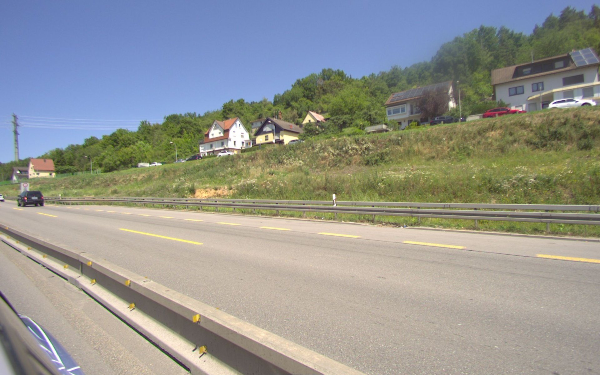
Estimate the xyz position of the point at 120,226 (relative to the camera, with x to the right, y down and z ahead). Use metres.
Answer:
(-7.84, 1.76, 13.99)

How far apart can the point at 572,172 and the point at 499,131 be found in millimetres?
21366

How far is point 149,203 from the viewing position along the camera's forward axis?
27963 mm

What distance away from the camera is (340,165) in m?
37.4

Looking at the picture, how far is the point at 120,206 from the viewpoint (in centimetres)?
3272

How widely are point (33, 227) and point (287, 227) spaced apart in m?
11.5

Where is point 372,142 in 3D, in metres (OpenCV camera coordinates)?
(9.69, -5.41, 39.11)

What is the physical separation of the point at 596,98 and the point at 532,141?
22.2 meters

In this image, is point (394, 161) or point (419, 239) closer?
point (419, 239)

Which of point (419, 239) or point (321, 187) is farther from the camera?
point (321, 187)

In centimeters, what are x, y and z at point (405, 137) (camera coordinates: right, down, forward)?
(1331, -574, 3754)

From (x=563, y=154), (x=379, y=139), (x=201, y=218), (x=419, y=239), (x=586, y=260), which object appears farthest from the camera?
(x=379, y=139)

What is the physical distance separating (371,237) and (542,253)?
4.22 metres

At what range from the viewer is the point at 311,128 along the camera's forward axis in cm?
7368

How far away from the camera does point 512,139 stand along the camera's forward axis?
29554 millimetres

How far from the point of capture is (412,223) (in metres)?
12.6

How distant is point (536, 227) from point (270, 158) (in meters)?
36.1

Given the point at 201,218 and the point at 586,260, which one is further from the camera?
the point at 201,218

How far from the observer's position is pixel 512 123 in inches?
1256

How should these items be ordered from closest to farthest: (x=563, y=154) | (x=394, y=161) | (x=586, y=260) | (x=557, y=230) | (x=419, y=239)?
(x=586, y=260) < (x=419, y=239) < (x=557, y=230) < (x=563, y=154) < (x=394, y=161)

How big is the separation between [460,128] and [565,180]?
896 inches

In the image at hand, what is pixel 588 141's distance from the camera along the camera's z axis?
25.5m

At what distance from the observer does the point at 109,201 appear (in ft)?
111
